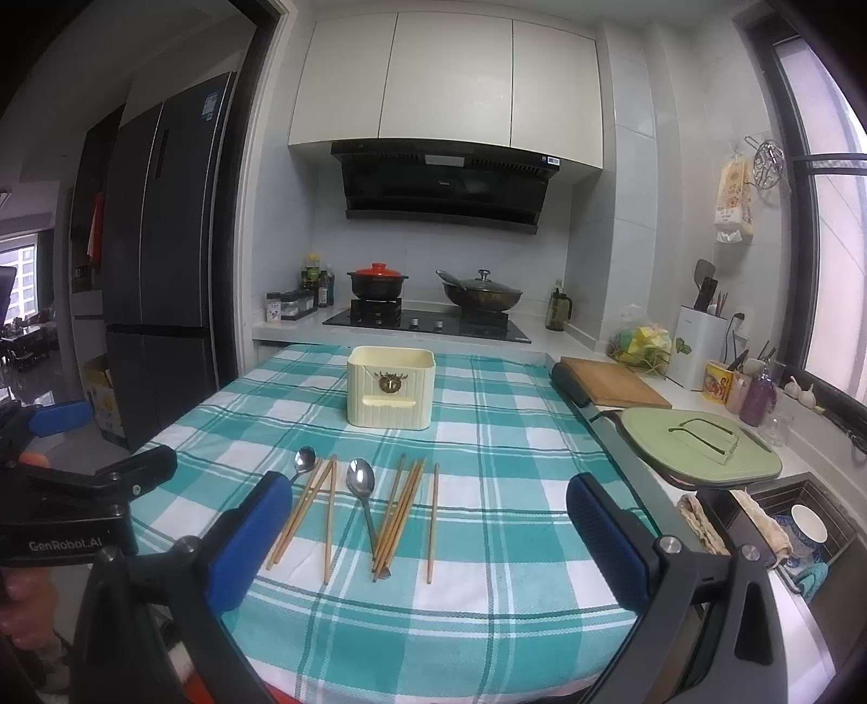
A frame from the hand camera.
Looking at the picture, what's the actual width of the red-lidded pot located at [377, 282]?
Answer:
19.9 cm
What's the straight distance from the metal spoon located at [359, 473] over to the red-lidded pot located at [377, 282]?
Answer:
91.9 cm
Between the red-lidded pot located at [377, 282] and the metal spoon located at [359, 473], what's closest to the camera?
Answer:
the metal spoon
